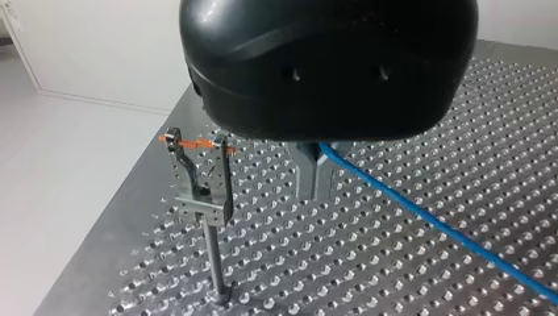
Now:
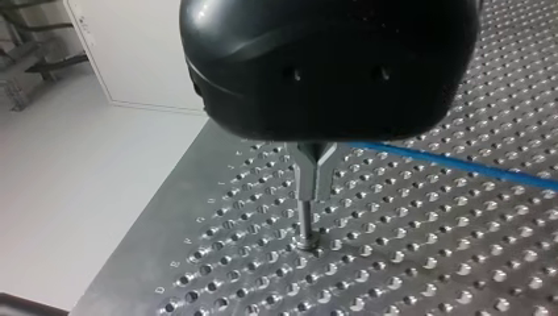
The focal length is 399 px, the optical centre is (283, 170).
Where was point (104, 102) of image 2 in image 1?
[31, 89]
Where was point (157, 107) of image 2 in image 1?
[89, 99]
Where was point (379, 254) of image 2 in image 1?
[280, 307]
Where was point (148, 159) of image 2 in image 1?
[78, 156]
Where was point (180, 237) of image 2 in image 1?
[104, 290]
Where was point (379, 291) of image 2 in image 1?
out of view
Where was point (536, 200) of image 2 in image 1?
[410, 256]
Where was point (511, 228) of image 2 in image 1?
[387, 282]
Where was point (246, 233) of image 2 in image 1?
[167, 286]
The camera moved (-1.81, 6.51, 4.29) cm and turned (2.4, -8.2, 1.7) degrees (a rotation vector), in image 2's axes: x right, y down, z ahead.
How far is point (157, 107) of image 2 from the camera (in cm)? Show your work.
Same point in image 1: (89, 99)
Lens distortion: small
With the camera's turn undone = (89, 99) rotated by (-2.4, 8.2, -1.7) degrees = (155, 124)
Parallax in y = 124 − 107 = 17 px
Pixels from centre = 124 − 170 = -46 px
Depth = (focal length × move down − pixels from centre × move ahead) ÷ parallax = (399 × 6.51 − (-46) × 4.29) ÷ 17 = (2597.49 − (-197.34)) ÷ 17 = 2794.83 ÷ 17 = 164.4 cm
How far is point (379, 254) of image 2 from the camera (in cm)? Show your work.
Same point in image 1: (280, 307)
Lens distortion: small
With the camera's turn undone = (280, 307) rotated by (-2.4, 8.2, -1.7) degrees = (342, 327)
Parallax in y = 327 − 254 = 73 px
Pixels from centre = 327 − 170 = 157 px
Depth = (focal length × move down − pixels from centre × move ahead) ÷ parallax = (399 × 6.51 − 157 × 4.29) ÷ 73 = (2597.49 − 673.53) ÷ 73 = 1923.96 ÷ 73 = 26.4 cm
